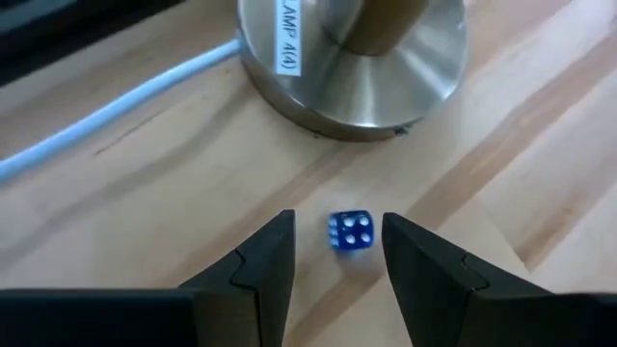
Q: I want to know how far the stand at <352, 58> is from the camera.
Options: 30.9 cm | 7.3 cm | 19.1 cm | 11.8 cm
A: 11.8 cm
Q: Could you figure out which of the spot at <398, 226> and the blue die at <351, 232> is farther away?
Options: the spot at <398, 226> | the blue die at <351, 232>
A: the blue die at <351, 232>
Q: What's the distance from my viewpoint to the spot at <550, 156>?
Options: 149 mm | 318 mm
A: 149 mm
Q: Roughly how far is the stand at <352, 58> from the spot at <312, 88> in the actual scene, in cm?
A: 2.0 cm
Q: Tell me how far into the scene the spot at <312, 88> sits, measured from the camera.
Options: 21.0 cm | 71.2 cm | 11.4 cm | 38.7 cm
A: 11.4 cm
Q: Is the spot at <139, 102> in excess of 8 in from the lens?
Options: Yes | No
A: No
